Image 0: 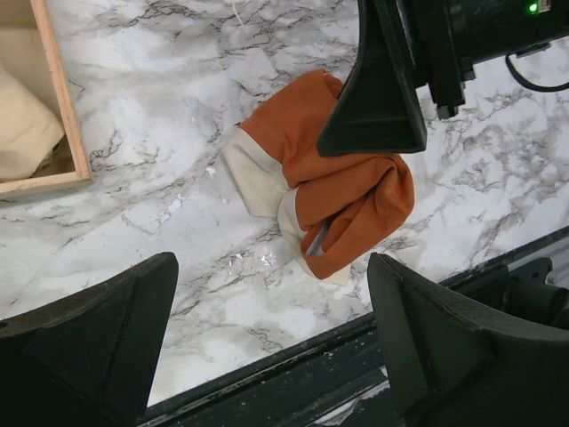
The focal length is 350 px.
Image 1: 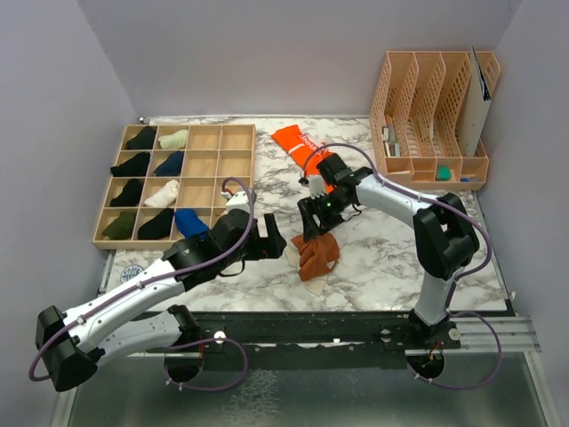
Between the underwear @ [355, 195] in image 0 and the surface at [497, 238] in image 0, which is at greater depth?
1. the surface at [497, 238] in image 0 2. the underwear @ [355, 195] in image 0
1.
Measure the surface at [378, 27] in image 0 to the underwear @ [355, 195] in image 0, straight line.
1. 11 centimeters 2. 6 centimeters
1.
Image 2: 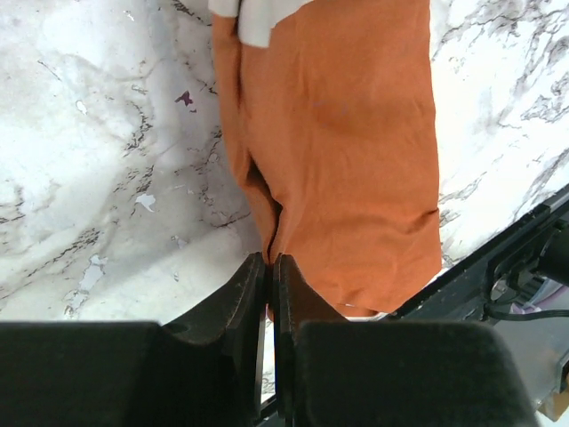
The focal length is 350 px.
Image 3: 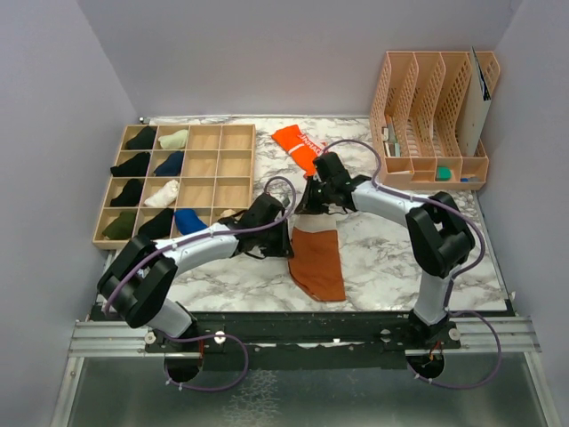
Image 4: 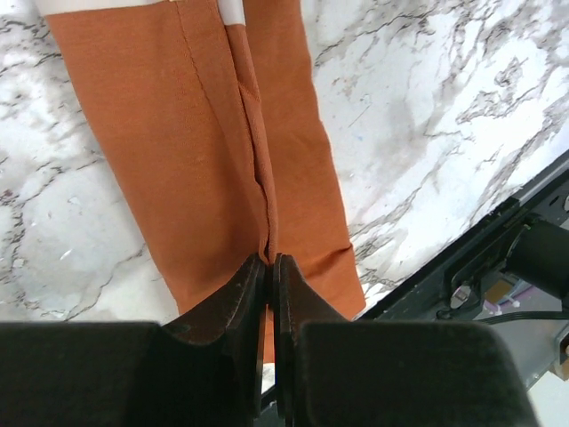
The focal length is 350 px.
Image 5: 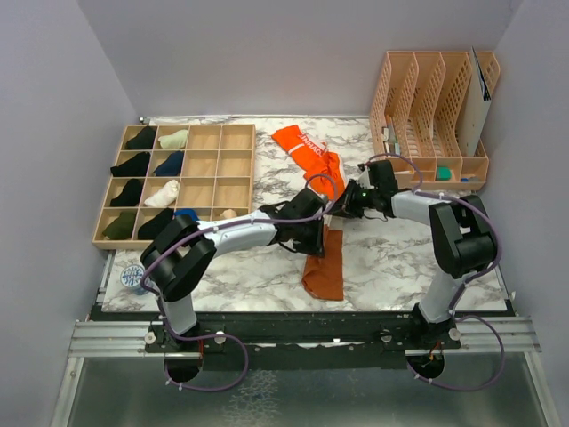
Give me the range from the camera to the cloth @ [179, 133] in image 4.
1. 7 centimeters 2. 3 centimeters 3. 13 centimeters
3.
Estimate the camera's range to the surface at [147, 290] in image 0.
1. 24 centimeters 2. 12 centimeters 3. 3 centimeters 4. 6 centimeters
2.
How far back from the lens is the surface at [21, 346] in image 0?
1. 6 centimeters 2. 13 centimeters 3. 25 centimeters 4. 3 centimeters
1.
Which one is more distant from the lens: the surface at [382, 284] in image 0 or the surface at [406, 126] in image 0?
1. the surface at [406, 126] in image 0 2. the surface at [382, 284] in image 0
1.
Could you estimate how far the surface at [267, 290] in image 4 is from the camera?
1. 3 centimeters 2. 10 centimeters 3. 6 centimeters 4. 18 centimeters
2.
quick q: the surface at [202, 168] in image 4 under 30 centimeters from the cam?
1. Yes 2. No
1.
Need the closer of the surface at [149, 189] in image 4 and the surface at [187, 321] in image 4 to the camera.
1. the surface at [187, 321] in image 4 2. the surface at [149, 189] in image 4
1.
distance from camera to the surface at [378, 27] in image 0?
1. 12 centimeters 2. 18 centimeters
2.
